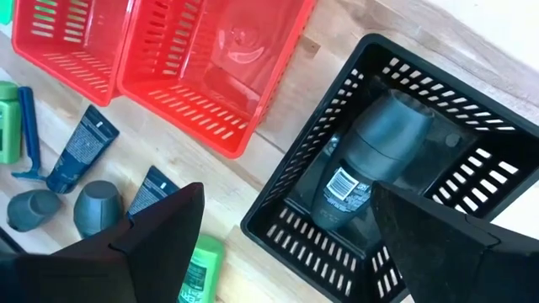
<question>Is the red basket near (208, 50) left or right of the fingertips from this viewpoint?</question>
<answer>left</answer>
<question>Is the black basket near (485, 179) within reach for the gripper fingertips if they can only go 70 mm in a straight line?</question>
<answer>no</answer>
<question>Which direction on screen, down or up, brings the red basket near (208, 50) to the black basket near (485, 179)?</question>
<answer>down</answer>
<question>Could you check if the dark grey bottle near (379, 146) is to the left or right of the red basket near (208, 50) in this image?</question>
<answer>right</answer>
